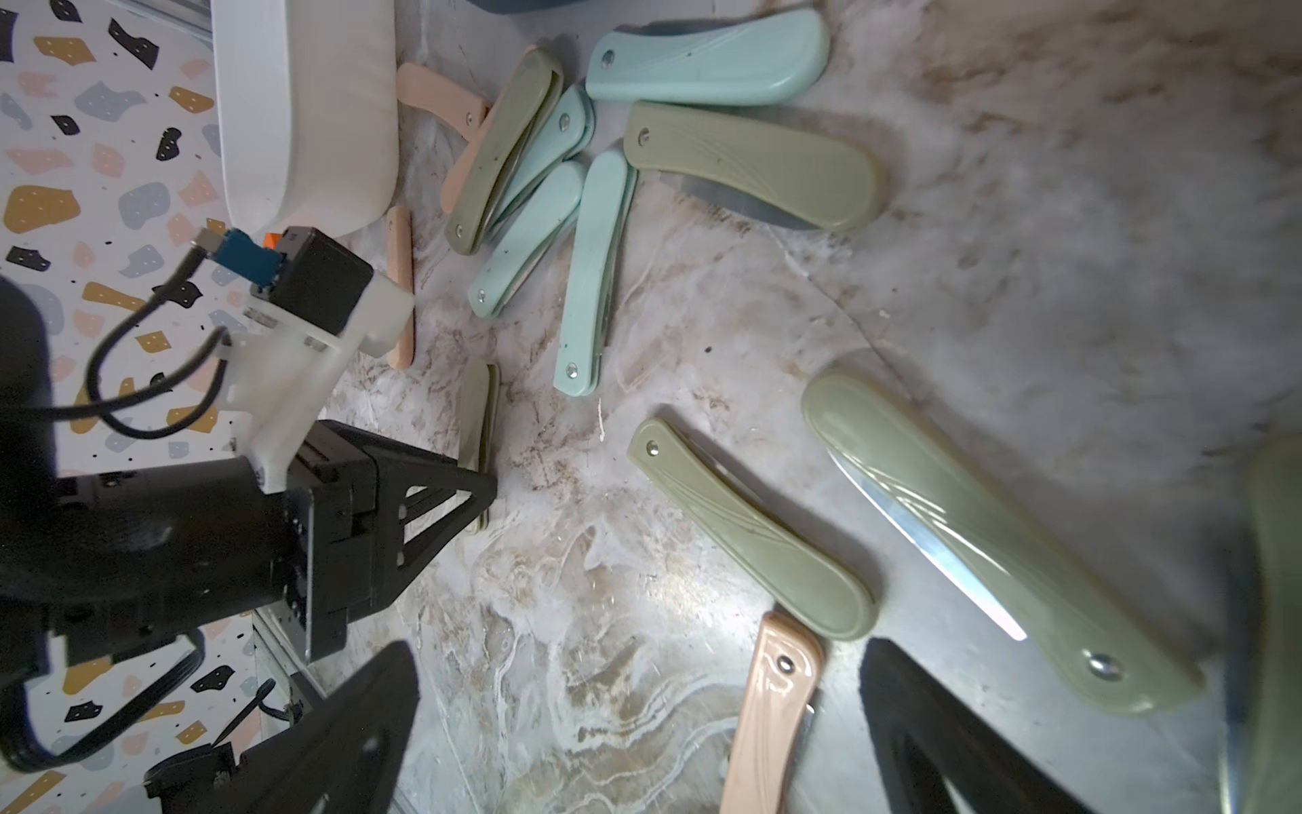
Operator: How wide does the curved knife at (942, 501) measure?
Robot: Probably around 0.026 m.
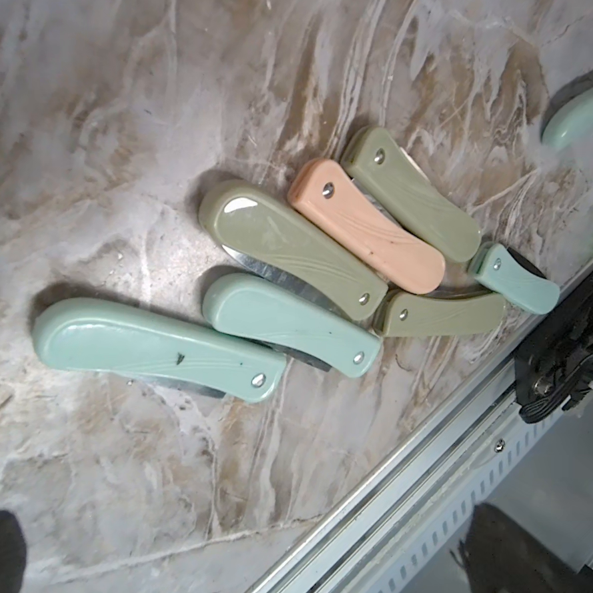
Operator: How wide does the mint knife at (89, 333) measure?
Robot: Probably around 0.020 m.
